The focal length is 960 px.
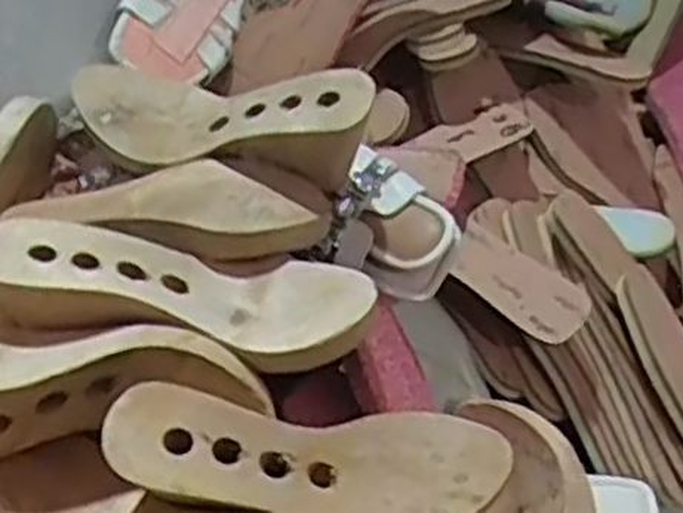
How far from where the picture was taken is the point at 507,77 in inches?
30.39

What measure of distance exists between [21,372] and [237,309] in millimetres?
134

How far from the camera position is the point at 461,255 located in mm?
687

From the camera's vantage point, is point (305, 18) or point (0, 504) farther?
point (305, 18)

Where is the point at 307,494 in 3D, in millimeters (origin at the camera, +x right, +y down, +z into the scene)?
(-19, 135, 541)

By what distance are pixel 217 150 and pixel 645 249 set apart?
0.360 meters

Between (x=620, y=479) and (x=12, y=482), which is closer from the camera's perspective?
(x=12, y=482)

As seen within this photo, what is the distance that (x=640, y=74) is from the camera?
75.7 cm

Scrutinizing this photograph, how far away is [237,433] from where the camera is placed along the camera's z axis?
534 mm

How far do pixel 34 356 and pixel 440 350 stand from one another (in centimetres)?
29.8

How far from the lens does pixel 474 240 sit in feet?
2.301

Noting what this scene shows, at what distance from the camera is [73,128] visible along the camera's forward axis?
28.67 inches

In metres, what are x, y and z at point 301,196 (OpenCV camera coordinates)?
(-0.026, -0.039, 0.629)

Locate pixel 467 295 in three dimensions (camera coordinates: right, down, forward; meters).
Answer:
(0.092, 0.029, 0.696)

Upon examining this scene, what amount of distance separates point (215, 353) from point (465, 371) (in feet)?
0.725

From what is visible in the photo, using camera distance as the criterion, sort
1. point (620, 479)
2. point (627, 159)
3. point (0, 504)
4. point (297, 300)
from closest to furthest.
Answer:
1. point (0, 504)
2. point (297, 300)
3. point (620, 479)
4. point (627, 159)

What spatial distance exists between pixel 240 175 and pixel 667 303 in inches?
13.99

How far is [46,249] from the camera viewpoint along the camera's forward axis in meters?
0.551

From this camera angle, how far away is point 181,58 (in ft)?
2.391

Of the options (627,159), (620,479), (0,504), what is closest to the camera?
(0,504)

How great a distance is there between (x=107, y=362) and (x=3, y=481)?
3.39 inches

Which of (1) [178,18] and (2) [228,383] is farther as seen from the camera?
(1) [178,18]

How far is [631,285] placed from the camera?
721mm
